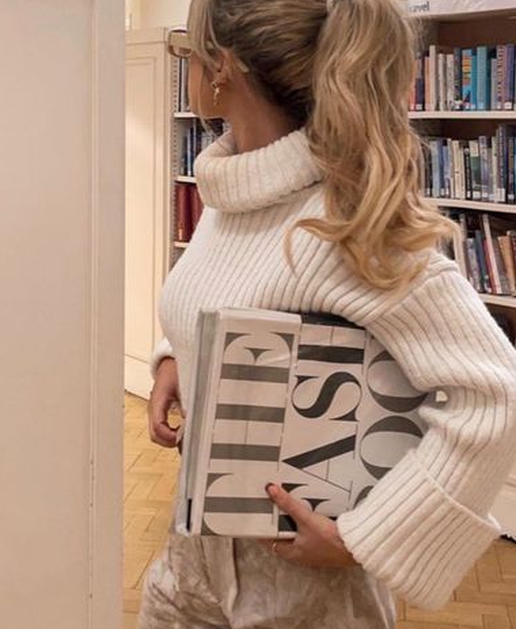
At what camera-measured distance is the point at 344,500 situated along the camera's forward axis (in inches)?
60.2

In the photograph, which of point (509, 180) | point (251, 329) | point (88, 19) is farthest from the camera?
point (509, 180)

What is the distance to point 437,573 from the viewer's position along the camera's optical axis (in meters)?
1.52

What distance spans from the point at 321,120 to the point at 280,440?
414 mm

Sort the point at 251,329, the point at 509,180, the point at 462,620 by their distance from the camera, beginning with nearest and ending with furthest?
1. the point at 251,329
2. the point at 462,620
3. the point at 509,180

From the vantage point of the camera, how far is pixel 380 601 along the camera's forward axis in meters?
1.64

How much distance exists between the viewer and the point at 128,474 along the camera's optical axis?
5.50 m

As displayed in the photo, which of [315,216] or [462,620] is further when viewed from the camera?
[462,620]

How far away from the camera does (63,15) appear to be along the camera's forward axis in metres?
2.17

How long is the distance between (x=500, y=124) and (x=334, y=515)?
3.69m

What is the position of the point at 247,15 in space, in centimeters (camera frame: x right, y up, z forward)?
(-1, 40, 158)

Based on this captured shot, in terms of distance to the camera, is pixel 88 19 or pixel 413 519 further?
pixel 88 19

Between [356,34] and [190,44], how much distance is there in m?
0.25

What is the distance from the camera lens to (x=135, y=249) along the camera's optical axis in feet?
23.8

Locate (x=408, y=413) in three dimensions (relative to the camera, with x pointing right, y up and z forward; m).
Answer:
(0.20, -0.13, 1.54)

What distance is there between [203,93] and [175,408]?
579 mm

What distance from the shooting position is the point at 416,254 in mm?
1469

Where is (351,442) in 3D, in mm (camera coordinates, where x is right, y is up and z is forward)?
(121, -166, 1531)

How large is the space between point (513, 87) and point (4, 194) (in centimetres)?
295

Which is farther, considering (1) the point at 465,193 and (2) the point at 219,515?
(1) the point at 465,193

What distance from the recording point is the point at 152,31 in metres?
6.97

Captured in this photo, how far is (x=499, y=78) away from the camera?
4.65 metres

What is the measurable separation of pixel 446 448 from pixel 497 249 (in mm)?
3351
